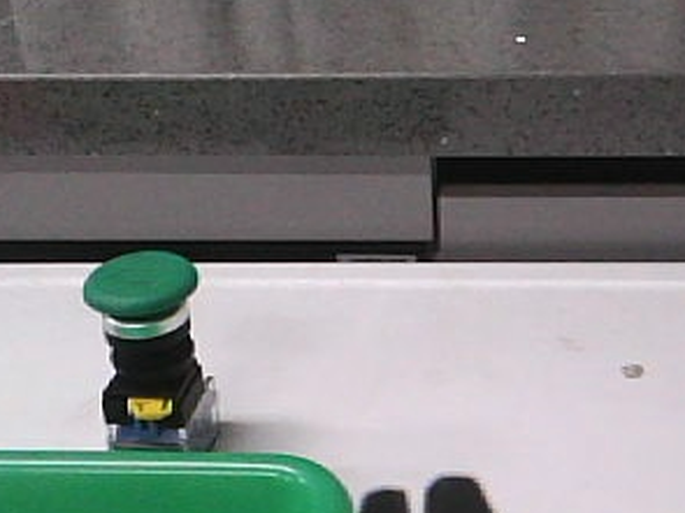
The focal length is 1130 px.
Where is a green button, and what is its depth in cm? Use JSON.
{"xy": [147, 284], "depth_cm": 38.4}
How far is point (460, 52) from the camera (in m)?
0.517
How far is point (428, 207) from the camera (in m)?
0.542
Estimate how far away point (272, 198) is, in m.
0.548
